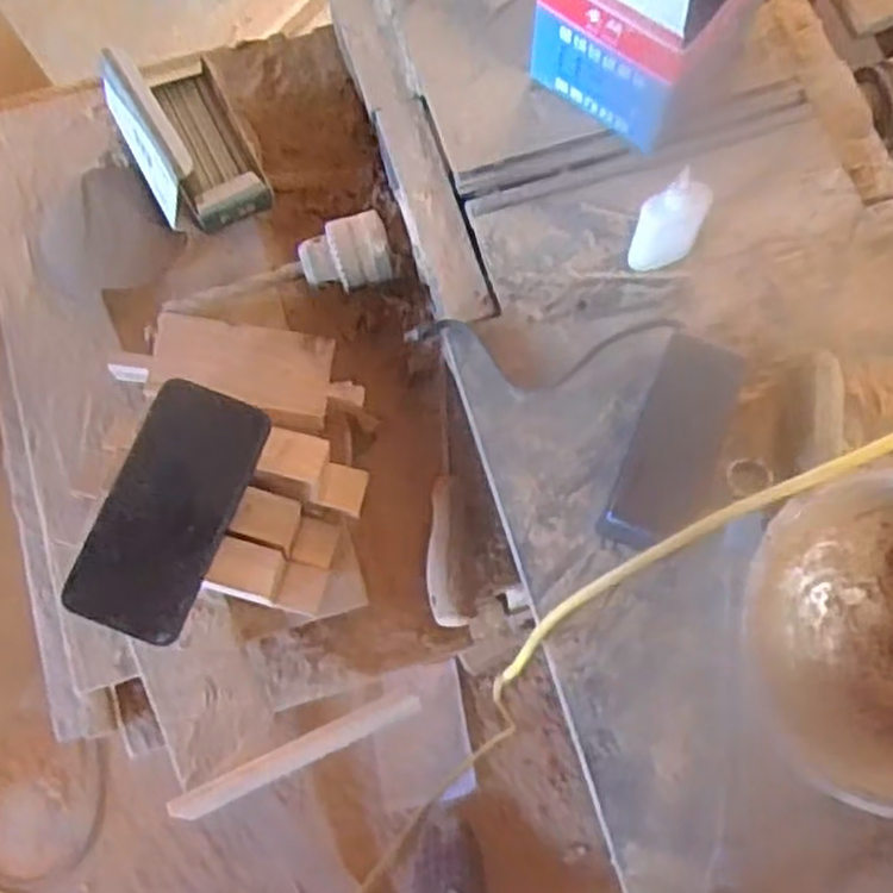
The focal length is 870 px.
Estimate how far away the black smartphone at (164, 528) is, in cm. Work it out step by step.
Opposite edges: (221, 394), (112, 630)
Real size across the line of sight ≈ 15.9 cm
Size in the image = √((221 - 112)² + (630 - 394)²) = 260 px
Distance = focal length · real size / size in the image = 870 · 15.9 / 260 = 53.2 cm
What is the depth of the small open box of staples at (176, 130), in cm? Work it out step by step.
Opposite edges: (116, 51), (208, 234)
Real size across the line of sight ≈ 15.2 cm
Size in the image = √((208 - 116)² + (234 - 51)²) = 205 px
Distance = focal length · real size / size in the image = 870 · 15.2 / 205 = 64.5 cm
